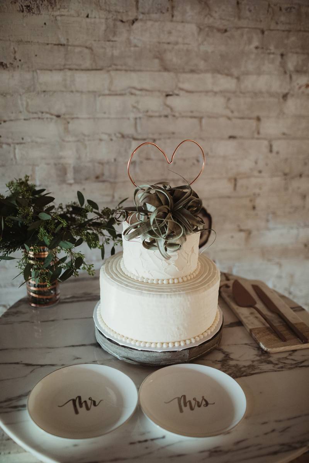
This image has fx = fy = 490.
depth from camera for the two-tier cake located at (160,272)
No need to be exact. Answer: 94 centimeters
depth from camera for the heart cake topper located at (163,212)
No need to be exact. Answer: 88 centimeters
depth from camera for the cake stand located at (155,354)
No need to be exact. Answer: 94 centimeters
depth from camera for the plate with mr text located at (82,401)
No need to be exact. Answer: 87 centimeters
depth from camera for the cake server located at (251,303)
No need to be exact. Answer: 116 centimeters
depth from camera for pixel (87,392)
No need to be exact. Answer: 89 centimeters
